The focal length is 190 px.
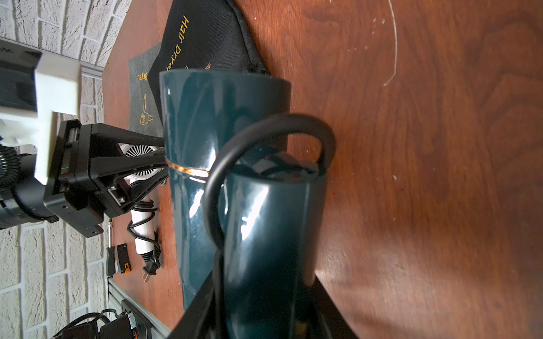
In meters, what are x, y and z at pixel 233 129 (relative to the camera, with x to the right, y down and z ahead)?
(-0.011, -0.013, 0.072)

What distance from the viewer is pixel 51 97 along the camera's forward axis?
0.129 metres

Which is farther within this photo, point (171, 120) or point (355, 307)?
point (355, 307)

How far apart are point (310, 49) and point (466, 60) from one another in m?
0.097

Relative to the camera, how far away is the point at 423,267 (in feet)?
0.382

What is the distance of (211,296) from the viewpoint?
70 mm

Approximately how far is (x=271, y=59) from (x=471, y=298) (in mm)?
210

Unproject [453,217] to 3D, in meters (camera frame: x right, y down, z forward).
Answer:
(0.108, 0.027, 0.107)

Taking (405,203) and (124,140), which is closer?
(405,203)

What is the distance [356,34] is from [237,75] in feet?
0.383

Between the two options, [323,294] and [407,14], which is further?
[407,14]

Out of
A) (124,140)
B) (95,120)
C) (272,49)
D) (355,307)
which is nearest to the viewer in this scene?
(355,307)

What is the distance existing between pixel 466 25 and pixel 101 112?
0.982 m

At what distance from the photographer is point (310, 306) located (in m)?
0.070

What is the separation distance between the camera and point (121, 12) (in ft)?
1.778

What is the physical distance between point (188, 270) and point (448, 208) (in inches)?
5.74

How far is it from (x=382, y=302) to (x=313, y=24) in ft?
0.666

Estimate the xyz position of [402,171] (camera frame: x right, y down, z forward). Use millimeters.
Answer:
(89, 3, 121)

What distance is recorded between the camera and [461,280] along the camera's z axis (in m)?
0.106

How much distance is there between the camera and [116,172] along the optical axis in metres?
0.185

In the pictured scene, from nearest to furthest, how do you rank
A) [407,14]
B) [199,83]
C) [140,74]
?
[199,83], [407,14], [140,74]

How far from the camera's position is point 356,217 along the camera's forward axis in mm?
140

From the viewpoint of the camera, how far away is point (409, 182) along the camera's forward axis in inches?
4.69
